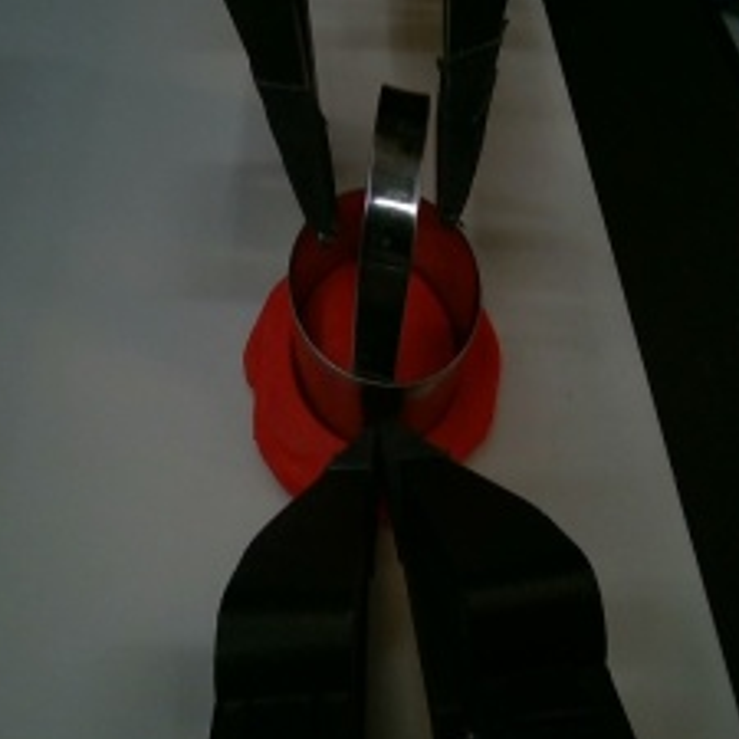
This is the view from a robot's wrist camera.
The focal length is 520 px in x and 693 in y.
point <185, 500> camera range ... 15.4 centimeters
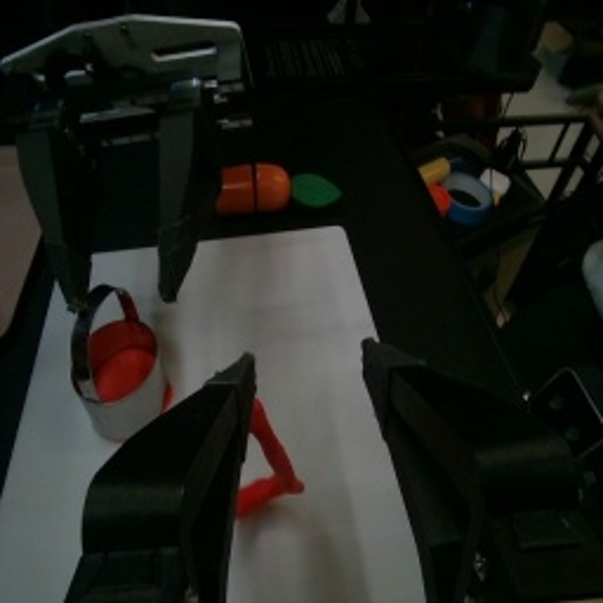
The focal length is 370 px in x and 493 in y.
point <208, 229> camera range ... 37.0 centimeters
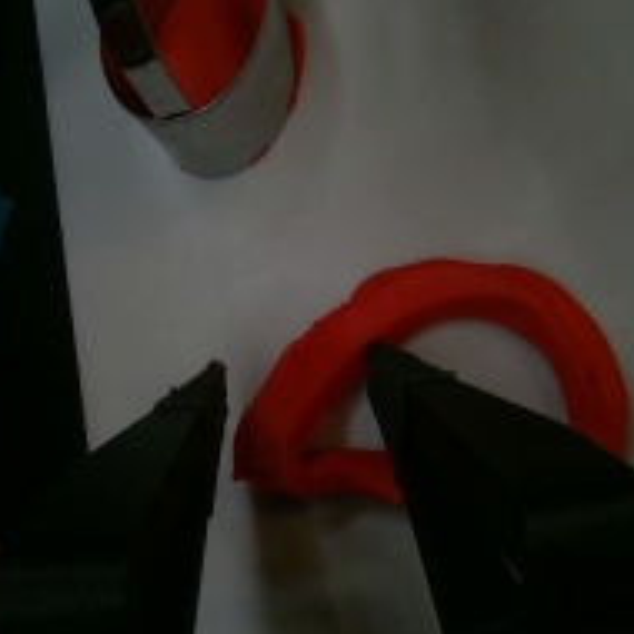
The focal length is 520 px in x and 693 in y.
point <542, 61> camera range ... 15.9 centimeters
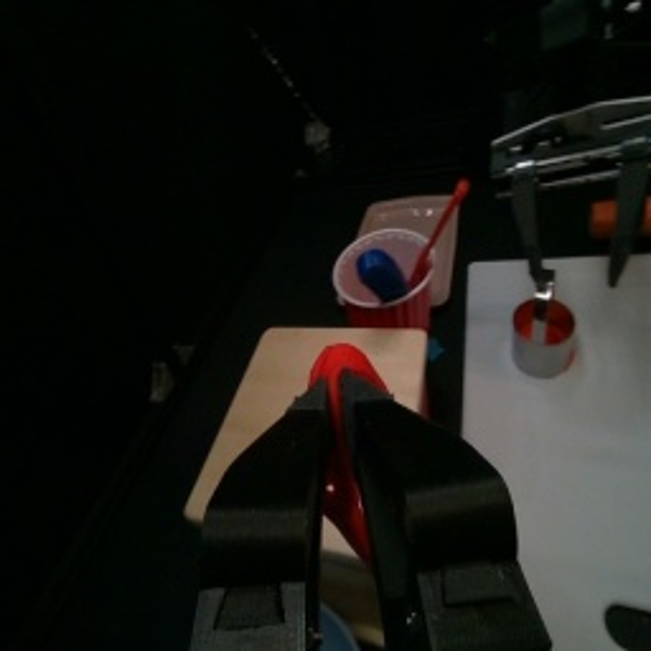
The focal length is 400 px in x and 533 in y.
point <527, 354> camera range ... 37.1 centimeters
